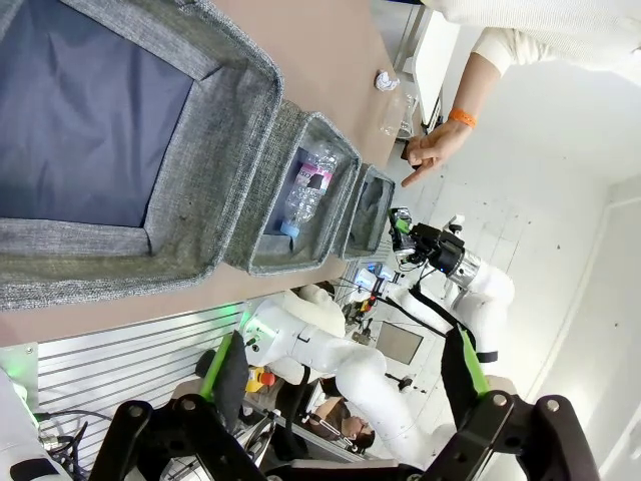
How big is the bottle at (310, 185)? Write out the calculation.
Real size ≈ 16.2 cm
Opposite edges: (288, 234), (328, 147)
Size in the image = √((328 − 288)² + (234 − 147)²) = 96 px
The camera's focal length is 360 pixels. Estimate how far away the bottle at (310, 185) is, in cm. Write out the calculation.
Distance = focal length × real size / size in the image = 360 × 16.2 / 96 = 60.8 cm
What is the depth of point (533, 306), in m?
3.24
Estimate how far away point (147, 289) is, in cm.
27.2
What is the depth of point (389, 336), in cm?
284.0
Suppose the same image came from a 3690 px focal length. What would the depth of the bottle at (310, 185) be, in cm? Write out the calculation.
Distance = focal length × real size / size in the image = 3690 × 16.2 / 96 = 622.7 cm
